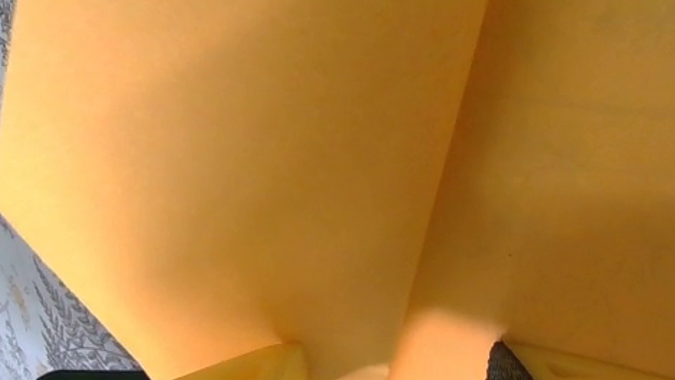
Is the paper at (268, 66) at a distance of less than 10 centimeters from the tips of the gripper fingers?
yes

